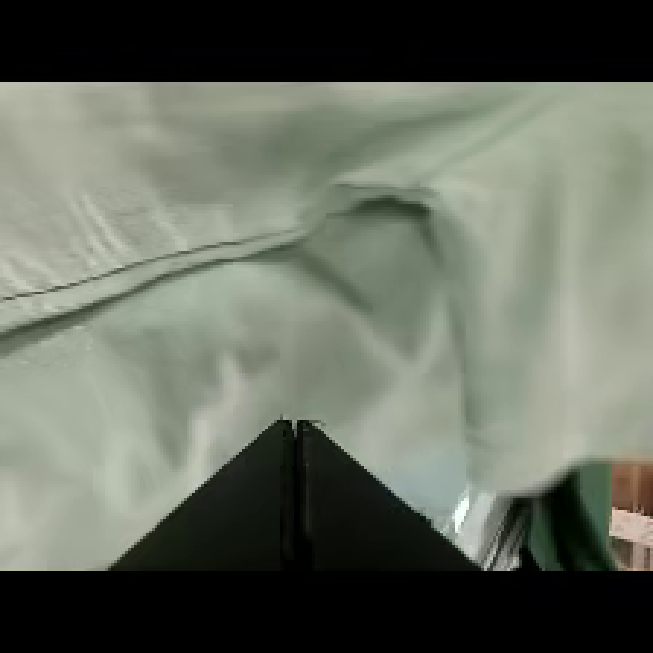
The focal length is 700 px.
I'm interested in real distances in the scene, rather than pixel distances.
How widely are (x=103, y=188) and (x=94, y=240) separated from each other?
1.5 cm

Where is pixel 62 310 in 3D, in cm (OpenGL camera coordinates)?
(-6.5, 0.7, -18.8)

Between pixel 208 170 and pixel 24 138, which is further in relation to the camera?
pixel 208 170

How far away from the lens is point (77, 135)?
7.25 inches

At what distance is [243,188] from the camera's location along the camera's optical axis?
0.236 meters

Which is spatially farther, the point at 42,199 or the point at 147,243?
the point at 147,243

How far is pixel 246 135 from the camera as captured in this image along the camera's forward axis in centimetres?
23.1

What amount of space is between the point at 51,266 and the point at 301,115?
0.108m

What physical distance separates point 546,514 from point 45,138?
0.460 m

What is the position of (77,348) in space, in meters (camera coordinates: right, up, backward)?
(-0.063, -0.003, -0.195)

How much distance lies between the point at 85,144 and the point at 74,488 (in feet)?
0.315

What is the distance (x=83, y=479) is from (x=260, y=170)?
11.6 centimetres

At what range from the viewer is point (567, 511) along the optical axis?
51.8 centimetres

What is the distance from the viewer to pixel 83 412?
0.199 metres

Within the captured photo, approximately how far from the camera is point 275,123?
239 millimetres

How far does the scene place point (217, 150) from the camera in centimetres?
22.3

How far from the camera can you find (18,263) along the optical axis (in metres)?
0.177

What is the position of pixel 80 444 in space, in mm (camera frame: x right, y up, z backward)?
(-64, -30, -200)

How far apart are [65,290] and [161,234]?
1.44 inches

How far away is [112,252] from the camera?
19.8 centimetres
